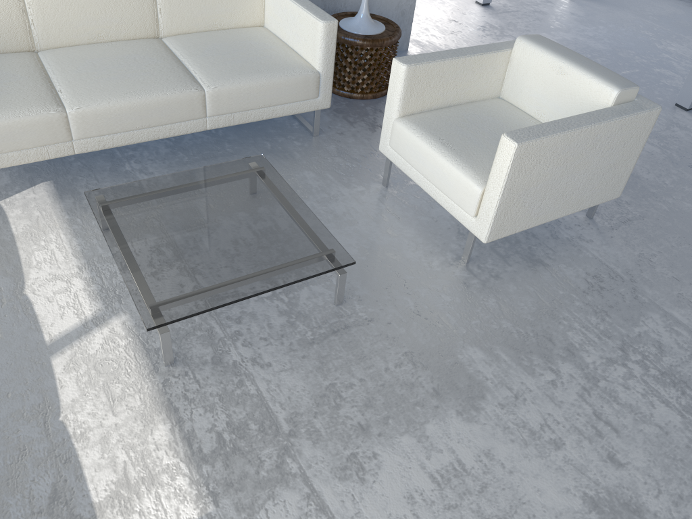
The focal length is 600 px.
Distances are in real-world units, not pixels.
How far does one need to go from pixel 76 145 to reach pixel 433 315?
1.60 m

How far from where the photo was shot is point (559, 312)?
7.46 ft

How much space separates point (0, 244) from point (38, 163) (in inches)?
22.4

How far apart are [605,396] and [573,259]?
717 millimetres

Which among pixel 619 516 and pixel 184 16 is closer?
pixel 619 516

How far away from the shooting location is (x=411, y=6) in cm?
392

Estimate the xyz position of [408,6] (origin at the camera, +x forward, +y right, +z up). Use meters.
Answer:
(3.91, 0.41, 1.65)

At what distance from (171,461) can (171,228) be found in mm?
832

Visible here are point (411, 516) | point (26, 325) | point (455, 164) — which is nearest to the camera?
point (411, 516)

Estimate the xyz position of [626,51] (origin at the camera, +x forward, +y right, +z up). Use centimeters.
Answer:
(454, 213, 158)

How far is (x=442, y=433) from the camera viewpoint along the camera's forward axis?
182 centimetres

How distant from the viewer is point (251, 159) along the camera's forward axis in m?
2.53

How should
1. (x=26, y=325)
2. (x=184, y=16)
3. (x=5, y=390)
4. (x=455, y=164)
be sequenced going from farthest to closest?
(x=184, y=16) > (x=455, y=164) > (x=26, y=325) > (x=5, y=390)

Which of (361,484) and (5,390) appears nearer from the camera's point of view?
(361,484)

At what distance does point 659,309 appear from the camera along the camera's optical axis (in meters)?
2.34

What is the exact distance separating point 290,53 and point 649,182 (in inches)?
76.3

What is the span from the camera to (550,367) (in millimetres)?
2061

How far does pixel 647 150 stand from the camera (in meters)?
3.35

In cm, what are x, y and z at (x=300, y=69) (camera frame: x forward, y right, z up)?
(282, -21, 90)

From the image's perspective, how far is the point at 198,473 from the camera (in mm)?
1644

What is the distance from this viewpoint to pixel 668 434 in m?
1.89

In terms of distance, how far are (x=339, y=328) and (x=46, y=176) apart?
1.51 m

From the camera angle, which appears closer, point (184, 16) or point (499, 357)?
point (499, 357)
